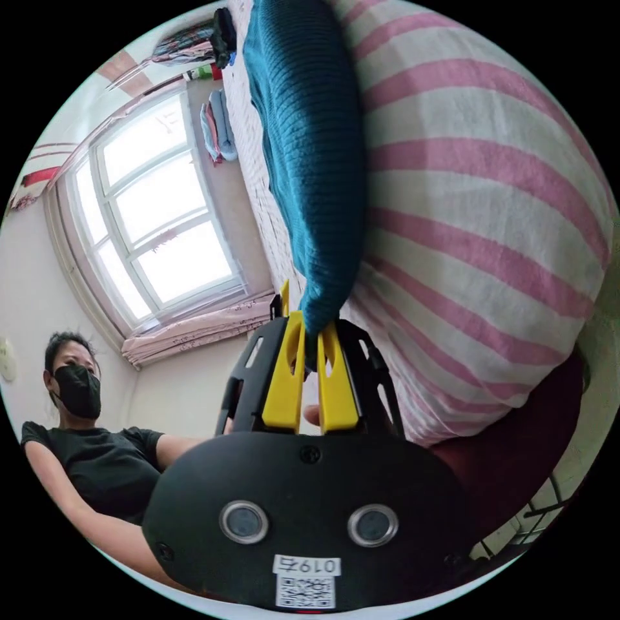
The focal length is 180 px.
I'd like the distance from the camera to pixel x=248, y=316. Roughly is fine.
8 ft.

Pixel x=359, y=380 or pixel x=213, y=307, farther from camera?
Pixel x=213, y=307.

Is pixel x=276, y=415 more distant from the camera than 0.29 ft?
No.

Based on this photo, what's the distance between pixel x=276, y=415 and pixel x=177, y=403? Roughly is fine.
9 ft.

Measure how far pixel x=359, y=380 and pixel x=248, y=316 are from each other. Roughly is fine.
8 ft.

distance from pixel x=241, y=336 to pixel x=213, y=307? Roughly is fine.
2 ft.

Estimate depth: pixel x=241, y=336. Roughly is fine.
8 ft.

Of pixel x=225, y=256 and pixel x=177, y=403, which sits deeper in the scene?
Pixel x=225, y=256.

